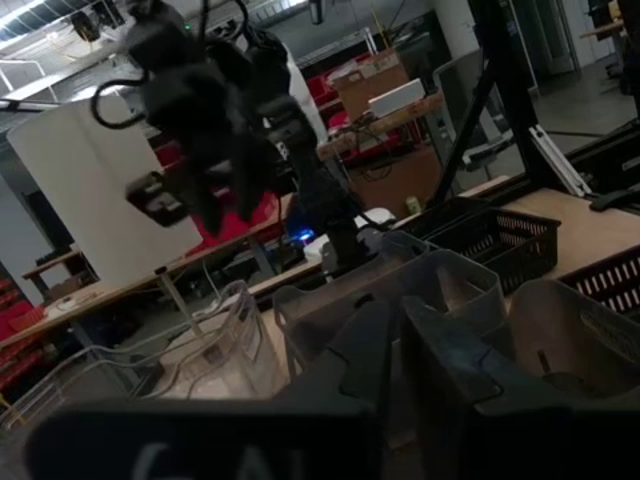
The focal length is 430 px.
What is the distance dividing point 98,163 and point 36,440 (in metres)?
0.689

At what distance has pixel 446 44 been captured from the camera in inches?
165.48

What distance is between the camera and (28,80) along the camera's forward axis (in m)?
4.368

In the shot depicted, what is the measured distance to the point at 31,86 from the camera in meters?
4.359

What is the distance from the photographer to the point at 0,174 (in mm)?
4736

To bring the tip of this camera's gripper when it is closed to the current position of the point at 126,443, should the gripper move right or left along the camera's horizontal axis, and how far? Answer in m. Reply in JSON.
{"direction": "left", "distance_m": 0.037}

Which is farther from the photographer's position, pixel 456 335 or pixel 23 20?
pixel 23 20

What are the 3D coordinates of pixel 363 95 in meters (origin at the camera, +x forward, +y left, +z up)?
(2.683, -0.276, 0.901)

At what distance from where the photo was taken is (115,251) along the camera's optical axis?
0.668 meters

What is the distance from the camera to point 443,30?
417.9 cm

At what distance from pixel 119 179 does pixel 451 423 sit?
0.685 meters

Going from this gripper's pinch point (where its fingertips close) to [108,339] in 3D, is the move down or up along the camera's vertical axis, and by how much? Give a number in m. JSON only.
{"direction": "down", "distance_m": 0.736}

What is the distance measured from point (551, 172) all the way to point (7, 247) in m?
5.455

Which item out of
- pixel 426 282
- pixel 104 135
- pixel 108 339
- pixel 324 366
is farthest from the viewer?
pixel 108 339

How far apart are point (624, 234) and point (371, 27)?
14.069 feet

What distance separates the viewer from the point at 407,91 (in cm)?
257.3

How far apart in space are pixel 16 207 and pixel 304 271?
16.297 ft

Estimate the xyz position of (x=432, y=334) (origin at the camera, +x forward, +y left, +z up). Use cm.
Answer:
(8.1, -2.2, -1.8)

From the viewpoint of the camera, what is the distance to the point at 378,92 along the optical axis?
2675mm

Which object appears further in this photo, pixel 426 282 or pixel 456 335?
pixel 426 282

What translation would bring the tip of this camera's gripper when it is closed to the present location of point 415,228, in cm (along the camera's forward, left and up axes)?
(68.0, -15.7, 4.1)

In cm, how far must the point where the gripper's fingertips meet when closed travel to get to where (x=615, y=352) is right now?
27.0

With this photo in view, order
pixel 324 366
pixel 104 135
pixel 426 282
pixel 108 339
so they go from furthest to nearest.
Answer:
pixel 108 339
pixel 104 135
pixel 426 282
pixel 324 366

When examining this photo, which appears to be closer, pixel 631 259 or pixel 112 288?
pixel 631 259

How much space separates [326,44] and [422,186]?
89.05 inches

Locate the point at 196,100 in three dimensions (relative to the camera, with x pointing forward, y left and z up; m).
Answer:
(0.387, 0.106, 0.121)

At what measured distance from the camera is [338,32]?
4.241m
